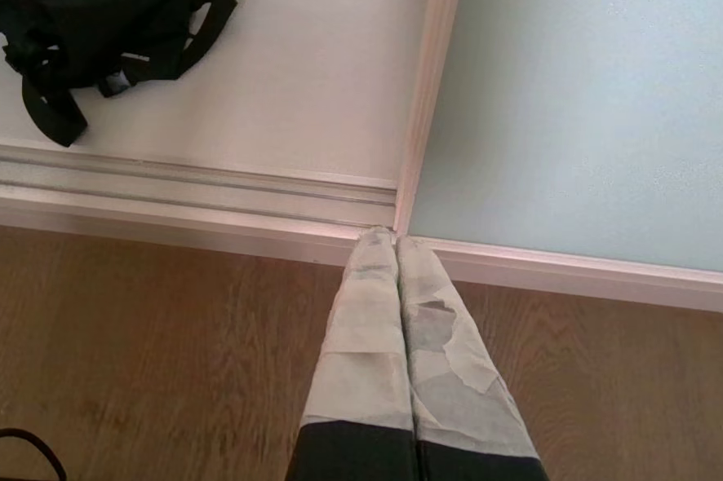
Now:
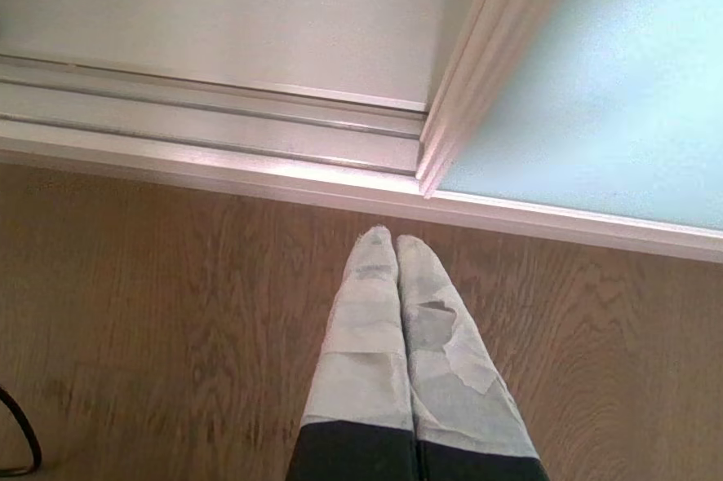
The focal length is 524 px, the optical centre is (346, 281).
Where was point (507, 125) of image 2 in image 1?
[448, 165]
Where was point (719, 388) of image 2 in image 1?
[664, 404]
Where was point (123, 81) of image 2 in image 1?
[175, 171]
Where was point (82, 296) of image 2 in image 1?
[124, 331]
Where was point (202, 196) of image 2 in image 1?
[227, 256]
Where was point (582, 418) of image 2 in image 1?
[549, 430]
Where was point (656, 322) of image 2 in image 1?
[601, 350]
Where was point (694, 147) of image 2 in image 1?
[577, 176]
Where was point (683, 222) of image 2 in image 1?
[602, 262]
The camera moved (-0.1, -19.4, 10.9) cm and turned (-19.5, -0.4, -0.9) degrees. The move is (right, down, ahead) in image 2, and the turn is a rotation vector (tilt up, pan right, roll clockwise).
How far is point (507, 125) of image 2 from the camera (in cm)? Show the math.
Same point in image 1: (448, 165)
Lens distortion: small
With the camera's turn undone = (448, 165) rotated by (19.5, 0.4, 0.9) degrees = (471, -45)
Disparity in y = -45 - 125 = -170 px
Pixels from centre = -45 - 281 = -326 px
Depth = (focal length * move down - pixels from centre * move ahead) / disparity = (524 * (-19.4) - (-326) * 10.9) / (-170) = (-10165.6 - (-3553.4)) / (-170) = -6612.2 / (-170) = 38.9 cm
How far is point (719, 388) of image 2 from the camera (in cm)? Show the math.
Same point in image 1: (664, 404)
Lens distortion: small
With the camera's turn undone = (664, 404) rotated by (19.5, 0.4, 0.9) degrees = (661, 228)
Disparity in y = 228 - 388 = -160 px
Pixels from centre = 228 - 281 = -53 px
Depth = (focal length * move down - pixels from centre * move ahead) / disparity = (524 * (-19.4) - (-53) * 10.9) / (-160) = (-10165.6 - (-577.7)) / (-160) = -9587.9 / (-160) = 59.9 cm
